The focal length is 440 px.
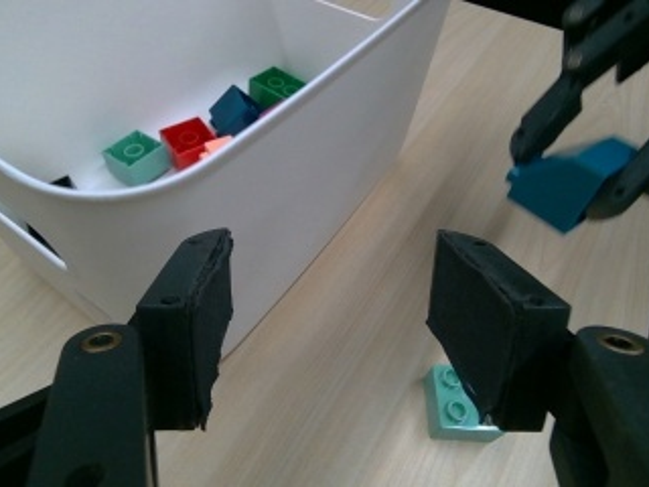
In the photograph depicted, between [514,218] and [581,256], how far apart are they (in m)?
0.05

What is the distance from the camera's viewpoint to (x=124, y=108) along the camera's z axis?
300 millimetres

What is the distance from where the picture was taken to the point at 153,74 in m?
0.31

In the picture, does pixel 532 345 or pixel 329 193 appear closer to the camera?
pixel 532 345

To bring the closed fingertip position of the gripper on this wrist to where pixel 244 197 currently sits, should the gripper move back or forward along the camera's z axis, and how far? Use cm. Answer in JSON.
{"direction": "forward", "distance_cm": 3.4}

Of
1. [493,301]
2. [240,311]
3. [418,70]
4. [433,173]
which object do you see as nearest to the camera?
[493,301]

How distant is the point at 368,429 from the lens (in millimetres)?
223

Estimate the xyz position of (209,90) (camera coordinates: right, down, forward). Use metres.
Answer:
(-0.094, -0.125, 0.352)

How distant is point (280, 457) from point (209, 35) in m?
0.29

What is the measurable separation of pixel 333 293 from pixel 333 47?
0.19 meters

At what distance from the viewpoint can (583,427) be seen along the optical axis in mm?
69

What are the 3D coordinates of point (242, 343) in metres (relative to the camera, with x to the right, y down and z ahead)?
(-0.046, 0.056, 0.244)

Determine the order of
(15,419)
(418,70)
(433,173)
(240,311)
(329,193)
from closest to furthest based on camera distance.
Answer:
(15,419), (240,311), (329,193), (418,70), (433,173)

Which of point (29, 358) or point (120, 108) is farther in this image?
point (120, 108)

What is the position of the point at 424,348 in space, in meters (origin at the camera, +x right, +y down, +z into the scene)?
(0.056, 0.059, 0.253)

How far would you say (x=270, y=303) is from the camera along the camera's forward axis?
0.24m

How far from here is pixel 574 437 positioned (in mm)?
70

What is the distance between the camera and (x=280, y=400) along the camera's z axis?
0.23 m

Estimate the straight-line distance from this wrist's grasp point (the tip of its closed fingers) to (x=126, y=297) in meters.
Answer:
0.08

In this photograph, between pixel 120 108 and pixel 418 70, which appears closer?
pixel 418 70

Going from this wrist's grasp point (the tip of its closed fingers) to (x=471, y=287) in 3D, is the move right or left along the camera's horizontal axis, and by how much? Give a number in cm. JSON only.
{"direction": "right", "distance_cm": 2.6}

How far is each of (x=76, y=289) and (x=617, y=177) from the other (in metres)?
0.22

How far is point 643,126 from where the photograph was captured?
40.0 cm

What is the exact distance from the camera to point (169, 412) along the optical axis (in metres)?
0.07

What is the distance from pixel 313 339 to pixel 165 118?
20.7 centimetres

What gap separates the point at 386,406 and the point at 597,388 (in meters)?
0.18

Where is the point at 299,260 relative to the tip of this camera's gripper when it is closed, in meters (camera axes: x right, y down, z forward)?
(-0.017, 0.002, 0.131)
